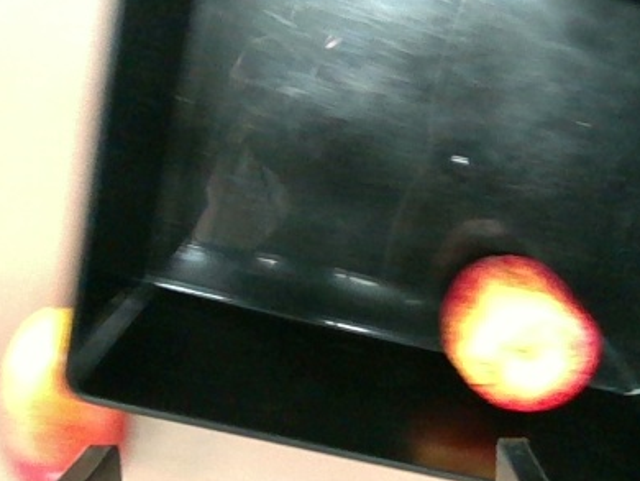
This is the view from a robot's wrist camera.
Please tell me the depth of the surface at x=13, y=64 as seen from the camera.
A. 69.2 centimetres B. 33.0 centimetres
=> B. 33.0 centimetres
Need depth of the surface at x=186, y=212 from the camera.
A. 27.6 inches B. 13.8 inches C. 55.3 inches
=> B. 13.8 inches
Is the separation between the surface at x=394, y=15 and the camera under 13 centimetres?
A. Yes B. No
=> B. No
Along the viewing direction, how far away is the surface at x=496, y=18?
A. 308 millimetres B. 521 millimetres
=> A. 308 millimetres
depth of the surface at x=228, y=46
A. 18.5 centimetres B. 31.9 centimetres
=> B. 31.9 centimetres
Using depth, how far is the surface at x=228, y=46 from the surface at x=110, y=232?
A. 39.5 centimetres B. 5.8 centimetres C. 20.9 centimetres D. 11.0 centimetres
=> D. 11.0 centimetres
